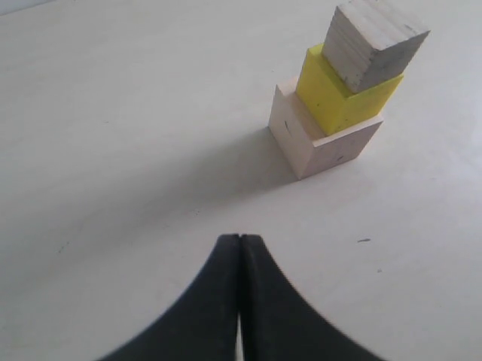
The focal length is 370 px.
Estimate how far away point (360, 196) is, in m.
0.41
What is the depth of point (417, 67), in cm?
50.2
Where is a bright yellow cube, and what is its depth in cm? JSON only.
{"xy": [337, 108], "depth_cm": 31.6}
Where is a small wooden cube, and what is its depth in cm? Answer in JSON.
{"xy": [312, 152], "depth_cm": 35.8}
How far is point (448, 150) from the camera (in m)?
0.44
